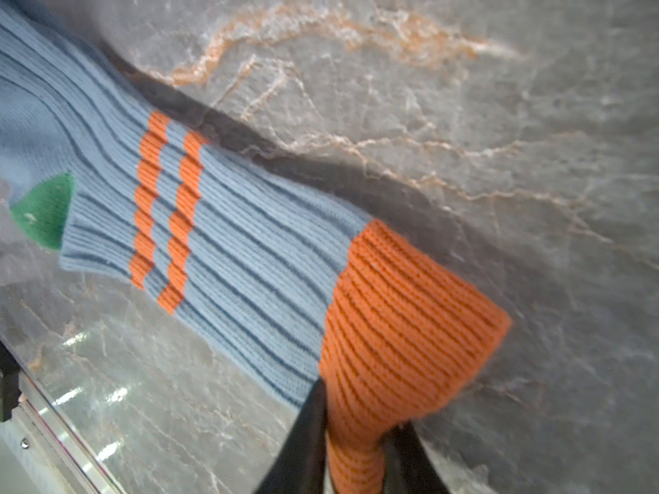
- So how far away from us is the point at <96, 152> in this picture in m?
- It's 0.13 m away.
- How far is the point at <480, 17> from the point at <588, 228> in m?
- Around 0.05 m, point to point.
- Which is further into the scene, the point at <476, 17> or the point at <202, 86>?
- The point at <202, 86>, by depth.
